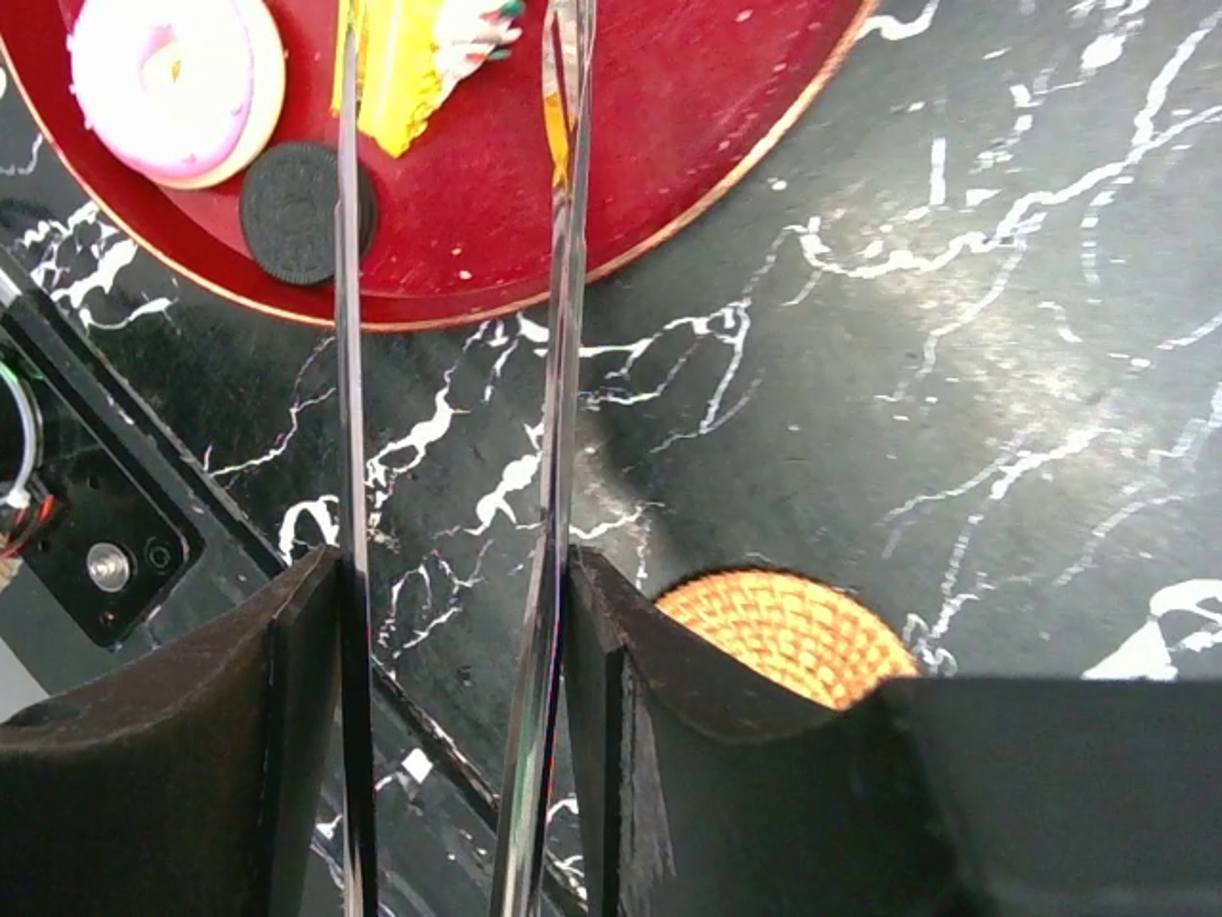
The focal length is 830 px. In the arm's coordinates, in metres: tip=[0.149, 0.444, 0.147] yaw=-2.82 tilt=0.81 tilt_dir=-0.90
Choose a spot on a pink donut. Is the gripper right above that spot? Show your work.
Pink donut: at (174, 58)
Spot straight below the gripper: (595, 474)
Offset right in the picture ≈ -0.124 m
Offset up in the picture ≈ 0.129 m
Picture right, in the arm's axes = (cos(yaw), sin(yaw)) = (cos(-2.82), sin(-2.82)) = (-0.949, -0.316)
Picture up, in the arm's axes = (-sin(yaw), cos(yaw)) = (0.316, -0.949)
Move = offset right × picture right + offset up × picture up = -0.124 × (-0.949, -0.316) + 0.129 × (0.316, -0.949) = (0.158, -0.083) m
New position = tip + move = (0.149, 0.444) + (0.158, -0.083) = (0.307, 0.361) m
Length of the move = √(0.158² + (-0.083)²) = 0.178 m
Lined up (within 0.02 m)? 0.178 ≥ 0.02, so no
